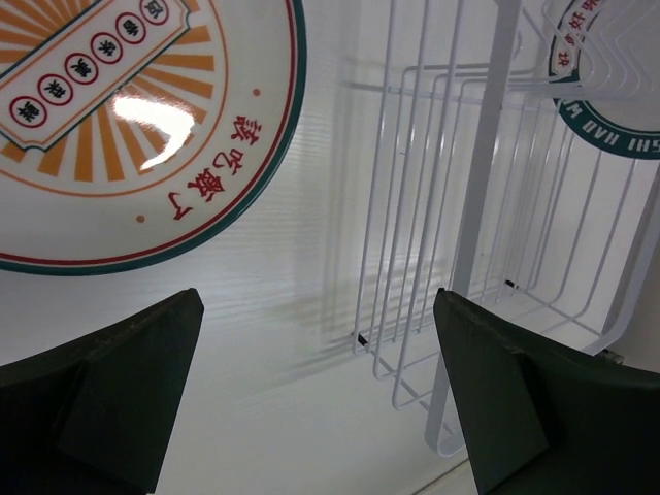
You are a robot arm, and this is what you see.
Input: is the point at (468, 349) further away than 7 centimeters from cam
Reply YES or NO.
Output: YES.
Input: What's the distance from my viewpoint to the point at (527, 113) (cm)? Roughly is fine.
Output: 39 centimeters.
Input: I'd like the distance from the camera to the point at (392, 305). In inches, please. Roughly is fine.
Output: 14 inches.
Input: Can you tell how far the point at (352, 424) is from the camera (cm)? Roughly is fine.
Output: 37 centimeters.
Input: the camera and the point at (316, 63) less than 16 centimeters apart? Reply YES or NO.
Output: NO.
